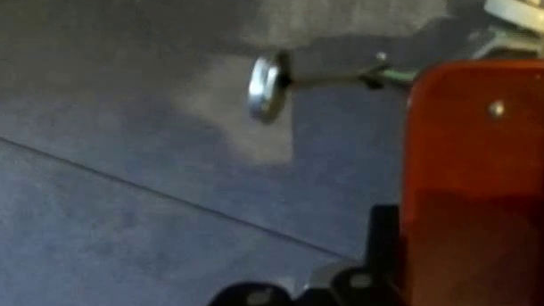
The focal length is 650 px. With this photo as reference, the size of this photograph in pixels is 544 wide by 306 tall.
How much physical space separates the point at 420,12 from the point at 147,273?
0.379 ft

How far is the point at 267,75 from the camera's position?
0.18 m

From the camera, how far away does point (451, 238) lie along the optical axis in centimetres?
15.9

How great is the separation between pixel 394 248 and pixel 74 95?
0.11 meters

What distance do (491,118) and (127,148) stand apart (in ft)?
0.35

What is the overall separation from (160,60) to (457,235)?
9.4 centimetres

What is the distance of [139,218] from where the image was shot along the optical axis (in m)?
0.21

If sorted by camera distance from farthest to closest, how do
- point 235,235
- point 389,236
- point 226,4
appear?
point 235,235
point 226,4
point 389,236

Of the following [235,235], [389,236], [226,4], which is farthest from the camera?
[235,235]

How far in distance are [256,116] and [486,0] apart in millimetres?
69

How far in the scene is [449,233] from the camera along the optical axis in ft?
0.52

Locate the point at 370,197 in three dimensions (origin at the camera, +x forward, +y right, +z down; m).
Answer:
(0.191, 0.029, 0.013)

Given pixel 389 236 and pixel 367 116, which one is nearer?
pixel 389 236

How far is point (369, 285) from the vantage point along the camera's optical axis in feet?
0.39

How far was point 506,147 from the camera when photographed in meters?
0.15

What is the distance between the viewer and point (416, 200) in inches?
5.74

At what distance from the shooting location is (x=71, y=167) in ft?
0.67

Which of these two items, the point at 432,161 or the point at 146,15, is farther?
the point at 146,15

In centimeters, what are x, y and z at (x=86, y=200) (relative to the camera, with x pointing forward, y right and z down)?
(20.7, -5.5, 1.4)

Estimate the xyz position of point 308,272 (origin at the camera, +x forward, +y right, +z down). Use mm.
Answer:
(203, 11, 37)

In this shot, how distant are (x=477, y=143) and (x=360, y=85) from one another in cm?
4.2

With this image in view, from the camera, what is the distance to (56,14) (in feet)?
0.62
